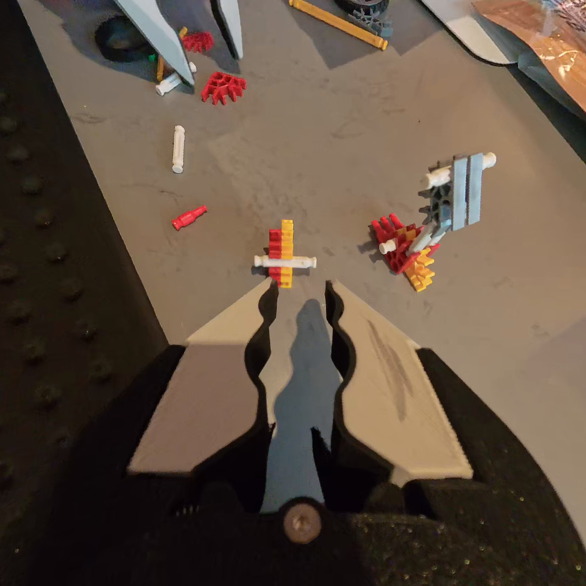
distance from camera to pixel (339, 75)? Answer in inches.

10.0

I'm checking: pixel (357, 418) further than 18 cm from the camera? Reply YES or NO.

NO

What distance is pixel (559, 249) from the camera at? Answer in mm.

204

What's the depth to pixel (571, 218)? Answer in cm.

21.4

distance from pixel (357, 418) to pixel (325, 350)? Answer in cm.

10.2

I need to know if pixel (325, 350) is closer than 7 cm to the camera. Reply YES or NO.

NO

